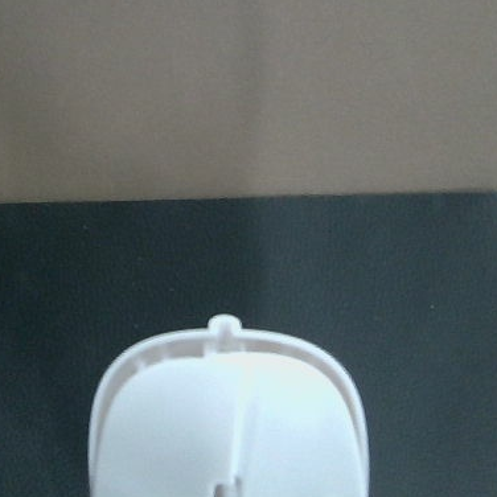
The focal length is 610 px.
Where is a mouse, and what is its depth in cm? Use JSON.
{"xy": [225, 423], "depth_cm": 17.2}
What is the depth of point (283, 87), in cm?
19.1
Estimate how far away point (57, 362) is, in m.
0.19
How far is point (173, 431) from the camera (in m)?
0.17
